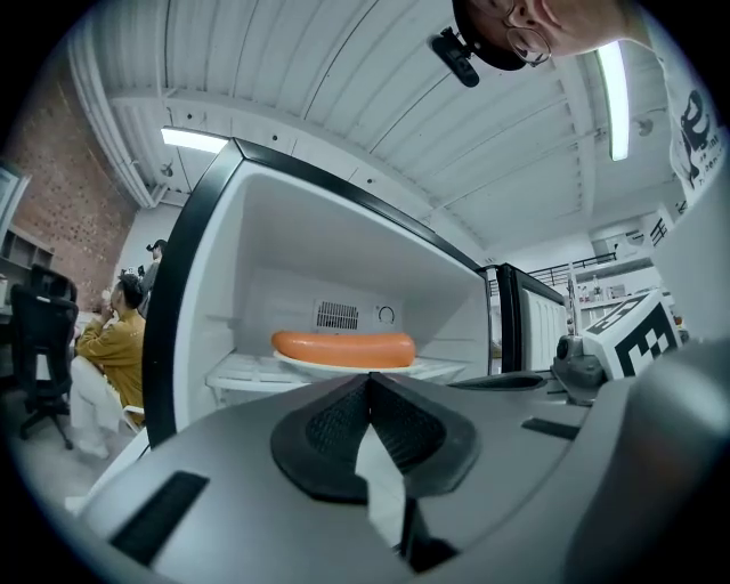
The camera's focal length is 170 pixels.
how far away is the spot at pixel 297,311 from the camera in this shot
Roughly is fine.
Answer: Approx. 29 cm
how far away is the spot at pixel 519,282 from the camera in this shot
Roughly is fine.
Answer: Approx. 25 cm
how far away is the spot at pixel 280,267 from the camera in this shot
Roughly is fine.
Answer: Approx. 27 cm
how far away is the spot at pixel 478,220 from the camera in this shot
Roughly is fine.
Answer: Approx. 234 cm
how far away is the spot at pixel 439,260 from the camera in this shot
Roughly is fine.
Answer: Approx. 22 cm
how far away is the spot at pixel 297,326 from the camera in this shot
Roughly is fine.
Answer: Approx. 29 cm
